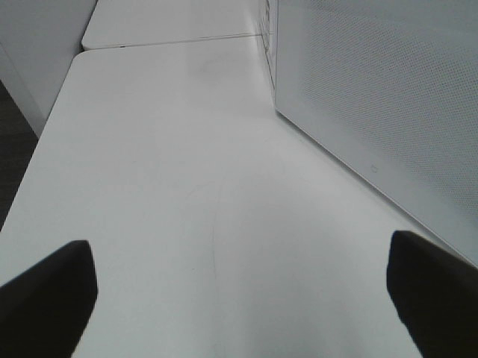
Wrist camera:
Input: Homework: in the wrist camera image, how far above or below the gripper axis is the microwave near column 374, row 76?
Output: 2.3 cm up.
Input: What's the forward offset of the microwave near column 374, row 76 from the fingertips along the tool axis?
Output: 26.0 cm.
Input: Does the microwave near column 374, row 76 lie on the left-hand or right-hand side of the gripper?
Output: Right.
